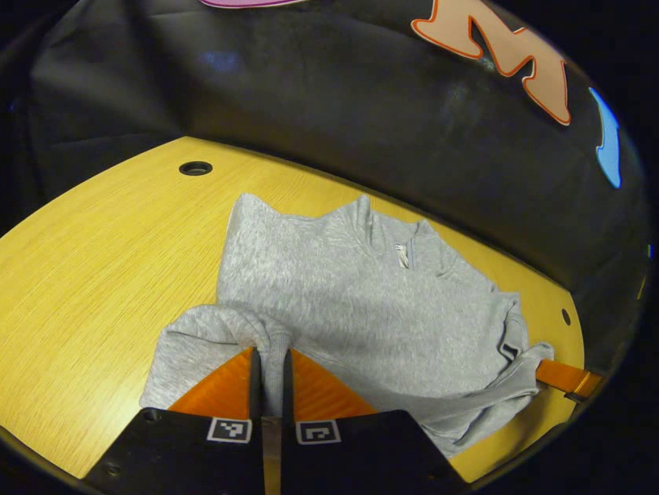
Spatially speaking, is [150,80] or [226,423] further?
[150,80]

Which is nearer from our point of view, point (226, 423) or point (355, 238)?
point (226, 423)

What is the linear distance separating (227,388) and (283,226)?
0.18 metres

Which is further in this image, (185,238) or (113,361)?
(185,238)

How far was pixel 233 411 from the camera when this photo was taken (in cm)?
7.1

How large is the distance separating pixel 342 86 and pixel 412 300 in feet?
1.07

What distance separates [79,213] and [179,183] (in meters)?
0.14

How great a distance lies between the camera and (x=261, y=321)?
146mm

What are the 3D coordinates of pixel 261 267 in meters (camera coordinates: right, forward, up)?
(-0.055, 0.198, -0.019)

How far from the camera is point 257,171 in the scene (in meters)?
0.35

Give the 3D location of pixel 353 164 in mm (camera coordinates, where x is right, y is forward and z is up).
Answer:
(42, 385, 151)

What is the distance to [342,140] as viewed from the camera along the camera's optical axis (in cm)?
35.9

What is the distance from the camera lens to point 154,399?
9.4cm

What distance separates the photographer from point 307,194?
33.5cm

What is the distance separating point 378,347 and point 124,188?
0.35 meters

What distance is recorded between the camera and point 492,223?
1.273 feet

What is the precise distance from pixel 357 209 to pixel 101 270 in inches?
10.95

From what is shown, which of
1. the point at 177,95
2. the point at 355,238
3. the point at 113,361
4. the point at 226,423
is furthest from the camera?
the point at 177,95

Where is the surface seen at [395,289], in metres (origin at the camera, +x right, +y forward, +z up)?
(0.062, 0.225, -0.044)

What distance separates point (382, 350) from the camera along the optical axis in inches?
7.04

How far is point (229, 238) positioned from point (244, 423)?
180 millimetres

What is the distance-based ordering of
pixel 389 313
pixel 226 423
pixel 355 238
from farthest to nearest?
pixel 355 238 > pixel 389 313 > pixel 226 423

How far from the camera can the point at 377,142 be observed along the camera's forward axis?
1.142 ft
